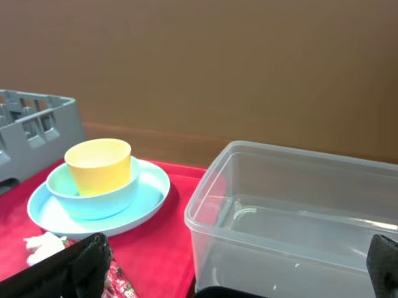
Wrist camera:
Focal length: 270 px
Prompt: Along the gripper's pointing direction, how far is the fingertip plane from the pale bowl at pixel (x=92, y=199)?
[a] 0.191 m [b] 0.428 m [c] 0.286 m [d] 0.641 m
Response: a

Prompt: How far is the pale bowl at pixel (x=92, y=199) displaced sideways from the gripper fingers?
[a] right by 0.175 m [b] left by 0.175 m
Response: b

